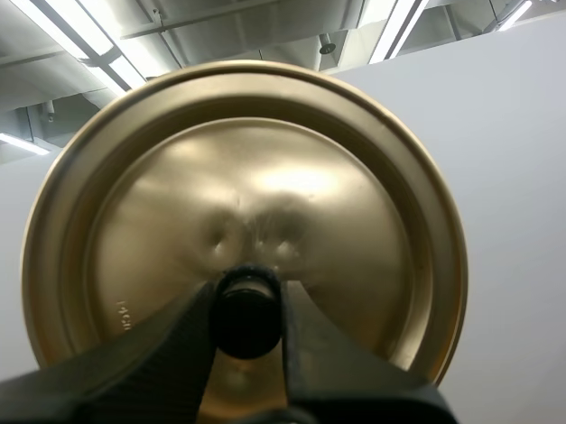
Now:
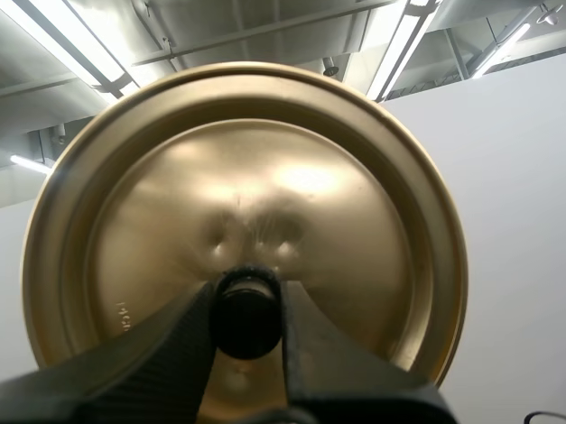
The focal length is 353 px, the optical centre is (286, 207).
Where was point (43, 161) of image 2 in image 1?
[33, 140]
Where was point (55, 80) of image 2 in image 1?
[41, 53]
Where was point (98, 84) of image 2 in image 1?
[86, 57]
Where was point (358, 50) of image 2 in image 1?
[356, 26]
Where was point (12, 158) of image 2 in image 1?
out of view
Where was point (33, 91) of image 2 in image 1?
[18, 64]
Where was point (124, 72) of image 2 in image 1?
[113, 45]
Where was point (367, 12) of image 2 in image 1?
out of view
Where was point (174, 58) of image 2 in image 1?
[165, 31]
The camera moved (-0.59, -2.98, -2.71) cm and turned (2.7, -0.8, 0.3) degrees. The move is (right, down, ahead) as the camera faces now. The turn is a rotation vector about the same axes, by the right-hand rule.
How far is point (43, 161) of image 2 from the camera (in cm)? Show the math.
Same point in image 1: (33, 140)
Lens distortion: small
Corrected for the turn = (33, 140) rotated by (-2.7, 0.8, -0.3) degrees = (42, 159)
Disparity in y = 159 - 161 = -2 px, too small to triangulate
Depth by eye ≈ 377.3 cm
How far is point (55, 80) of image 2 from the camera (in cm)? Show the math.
Same point in image 1: (41, 53)
Lens distortion: small
Corrected for the turn = (41, 53) rotated by (-2.7, 0.8, -0.3) degrees = (52, 75)
Disparity in y = 75 - 80 = -5 px, too small to triangulate
Depth by eye ≈ 260.9 cm
